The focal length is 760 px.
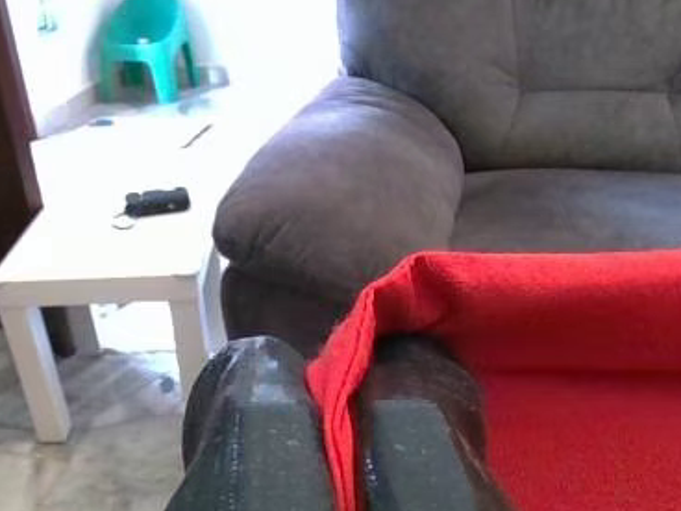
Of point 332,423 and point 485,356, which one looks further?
point 485,356

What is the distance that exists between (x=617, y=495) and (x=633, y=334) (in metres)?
0.023

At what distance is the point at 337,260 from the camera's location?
829mm

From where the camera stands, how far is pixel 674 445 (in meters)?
0.105

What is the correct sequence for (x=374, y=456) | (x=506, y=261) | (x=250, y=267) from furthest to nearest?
(x=250, y=267) → (x=506, y=261) → (x=374, y=456)

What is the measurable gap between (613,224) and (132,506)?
822 millimetres

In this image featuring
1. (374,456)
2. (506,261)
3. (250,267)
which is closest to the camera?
(374,456)

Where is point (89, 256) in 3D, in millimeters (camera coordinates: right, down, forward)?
(-406, 0, 1190)

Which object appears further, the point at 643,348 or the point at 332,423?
the point at 643,348

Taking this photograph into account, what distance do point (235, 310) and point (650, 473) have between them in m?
0.828

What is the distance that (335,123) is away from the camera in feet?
3.395

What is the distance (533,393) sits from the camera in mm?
102

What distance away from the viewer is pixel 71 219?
1319mm

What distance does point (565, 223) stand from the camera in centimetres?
99.9

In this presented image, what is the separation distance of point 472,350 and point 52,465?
51.33 inches

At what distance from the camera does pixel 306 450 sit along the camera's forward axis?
6.2 cm

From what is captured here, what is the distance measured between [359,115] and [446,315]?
1.017 m

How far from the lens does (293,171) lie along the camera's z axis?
2.912 ft

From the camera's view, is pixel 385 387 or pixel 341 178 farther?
pixel 341 178

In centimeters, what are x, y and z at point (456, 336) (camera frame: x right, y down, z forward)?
(1.4, 1.0, 9.1)

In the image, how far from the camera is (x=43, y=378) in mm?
1227

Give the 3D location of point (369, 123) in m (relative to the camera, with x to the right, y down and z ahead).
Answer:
(0.036, -0.179, 1.052)

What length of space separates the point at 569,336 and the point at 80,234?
126.1 centimetres
